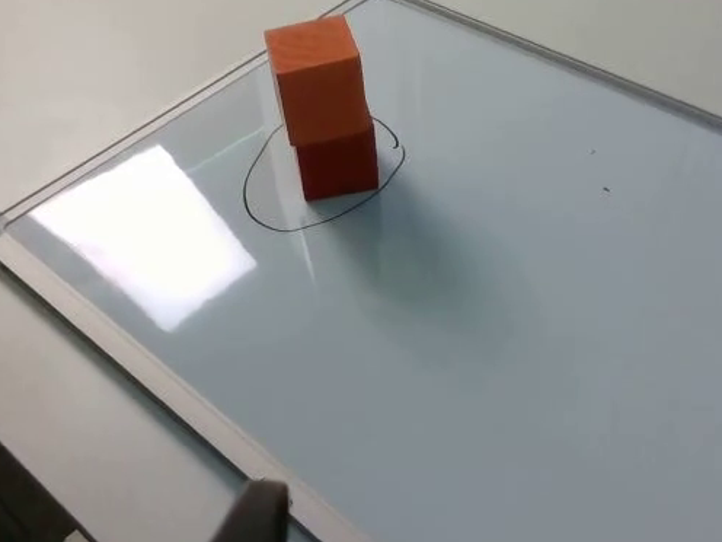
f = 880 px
checking depth order, pixel (8,532) or pixel (638,414) nearer the camera?
Pixel (638,414).
How far into the scene is pixel (456,515), counting from the camera?
Approx. 41.1 centimetres.
How far is pixel (705,433) from me, looking through this camera?
Approx. 43.8 centimetres.
how far apart pixel (456,515) and pixel (638,414)
Approx. 10.8 centimetres.
Tell me how far it is between pixel (192,491) and pixel (8,532).
Approx. 96.1 centimetres.
distance camera pixel (345,414)
Approx. 45.5 centimetres.
Tell me the distance from the viewpoint to pixel (457,541).
Approx. 40.2 centimetres.
What's the z-distance of pixel (192,491) from the camera?
Approx. 42.6 centimetres.
